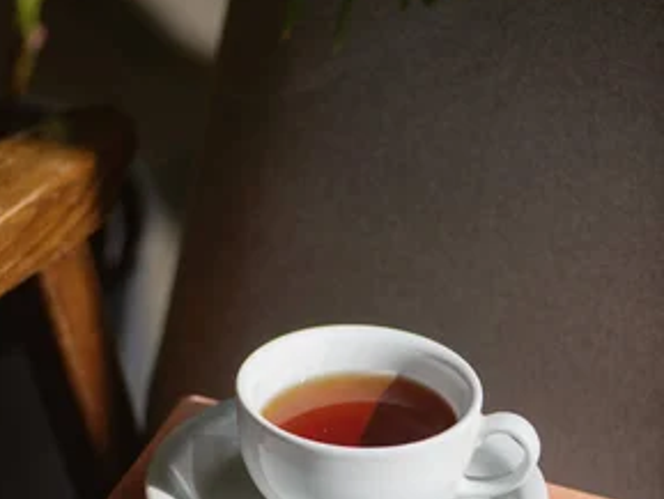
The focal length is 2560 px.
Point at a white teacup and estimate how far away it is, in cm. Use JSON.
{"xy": [377, 470], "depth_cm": 94.2}
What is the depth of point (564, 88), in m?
1.055
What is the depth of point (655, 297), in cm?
106.6
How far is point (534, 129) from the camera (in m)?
1.066
